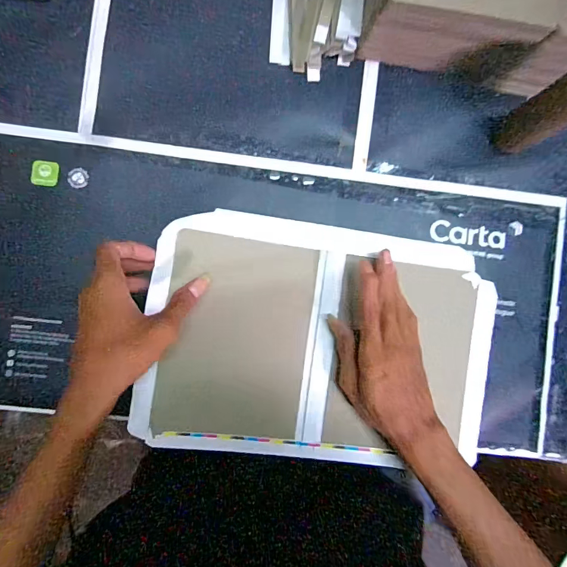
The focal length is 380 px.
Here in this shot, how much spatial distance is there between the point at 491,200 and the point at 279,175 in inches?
9.19

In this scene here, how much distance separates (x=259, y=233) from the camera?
0.40 meters

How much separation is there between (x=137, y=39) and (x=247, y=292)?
0.28 metres

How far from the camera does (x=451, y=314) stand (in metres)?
0.41

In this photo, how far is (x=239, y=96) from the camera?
40.3 cm

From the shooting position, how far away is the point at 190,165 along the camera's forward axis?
39.2 cm

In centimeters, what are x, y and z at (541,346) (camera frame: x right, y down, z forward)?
(28.1, 6.9, 42.0)

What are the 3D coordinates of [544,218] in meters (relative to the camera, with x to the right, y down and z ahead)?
(0.287, -0.071, 0.422)

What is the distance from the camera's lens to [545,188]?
42.7 cm

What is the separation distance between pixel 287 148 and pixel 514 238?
263 mm

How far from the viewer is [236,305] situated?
15.84 inches

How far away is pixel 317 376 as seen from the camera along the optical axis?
0.40 meters

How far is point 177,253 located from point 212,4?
26.7 centimetres

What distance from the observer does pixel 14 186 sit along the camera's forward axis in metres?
0.38

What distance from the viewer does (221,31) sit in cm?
40.4

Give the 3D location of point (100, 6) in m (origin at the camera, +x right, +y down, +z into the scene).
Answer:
(-0.187, -0.284, 0.393)

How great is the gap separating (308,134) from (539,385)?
370 mm

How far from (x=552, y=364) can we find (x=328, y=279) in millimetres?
262
